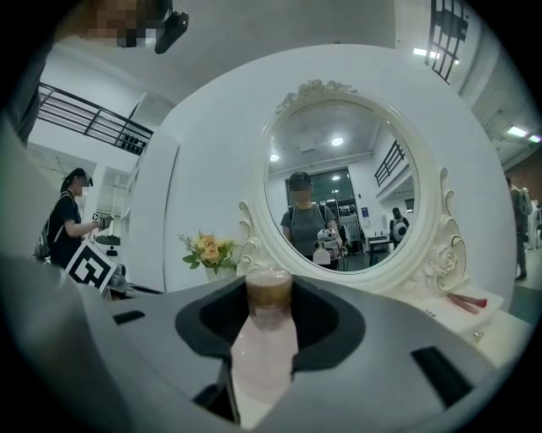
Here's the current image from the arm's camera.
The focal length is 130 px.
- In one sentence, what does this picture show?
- A fisheye view from a gripper holding a pinkish bottle-like object in front of a white vanity with an ornate oval mirror, with people in the room around it.
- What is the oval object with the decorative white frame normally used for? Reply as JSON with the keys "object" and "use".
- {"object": "mirror", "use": "looking at your reflection, for example when grooming or putting on make-up"}
- Camera-to-small container at pixel (269, 296) range? Use a full sentence.
- Looking through the camera, the small container at pixel (269, 296) is about 90 mm away.
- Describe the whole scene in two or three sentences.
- A grey and black gripper holds a pale pink object with a brownish top in front of a white dressing table with an ornate oval mirror, beside which are some flowers. The mirror reflects a person in a dark cap and dark top, and another person in dark clothes stands off to the left. The room is large and bright, with white walls, ceiling lights and dark railings higher up.
